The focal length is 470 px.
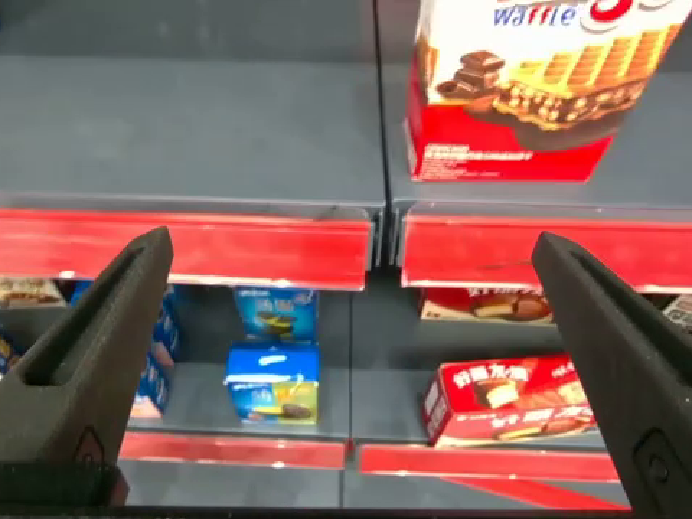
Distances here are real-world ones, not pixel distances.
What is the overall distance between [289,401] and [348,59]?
0.350m

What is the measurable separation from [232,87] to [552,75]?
7.57 inches

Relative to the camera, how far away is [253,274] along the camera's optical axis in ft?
0.826

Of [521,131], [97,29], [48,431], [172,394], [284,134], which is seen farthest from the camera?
[172,394]

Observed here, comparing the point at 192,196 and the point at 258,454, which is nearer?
the point at 192,196

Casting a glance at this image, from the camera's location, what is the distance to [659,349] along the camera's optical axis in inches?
3.40

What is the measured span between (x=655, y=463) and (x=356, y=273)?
0.178 m

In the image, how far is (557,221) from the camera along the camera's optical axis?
242mm

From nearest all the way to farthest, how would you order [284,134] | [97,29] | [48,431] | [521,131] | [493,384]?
[48,431], [521,131], [284,134], [97,29], [493,384]

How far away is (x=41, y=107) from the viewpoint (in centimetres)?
28.7

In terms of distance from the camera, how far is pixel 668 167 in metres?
0.261

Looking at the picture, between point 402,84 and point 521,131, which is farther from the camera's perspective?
point 402,84

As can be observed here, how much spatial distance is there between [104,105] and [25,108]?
50 mm

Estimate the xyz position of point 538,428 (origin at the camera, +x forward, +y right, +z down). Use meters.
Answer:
(0.524, 0.209, 0.185)

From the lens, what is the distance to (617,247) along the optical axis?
0.806ft

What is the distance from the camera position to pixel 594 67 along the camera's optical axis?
0.202 m

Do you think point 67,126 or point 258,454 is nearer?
point 67,126

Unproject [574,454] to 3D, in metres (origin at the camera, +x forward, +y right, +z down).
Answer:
(0.561, 0.265, 0.228)

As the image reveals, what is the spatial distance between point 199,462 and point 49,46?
491 mm

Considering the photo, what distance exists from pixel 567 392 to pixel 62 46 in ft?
1.785

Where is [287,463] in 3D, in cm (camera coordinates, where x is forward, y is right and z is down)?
(57.9, -7.3, 25.2)

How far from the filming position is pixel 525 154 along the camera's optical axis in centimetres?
23.8

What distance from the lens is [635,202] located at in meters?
0.245
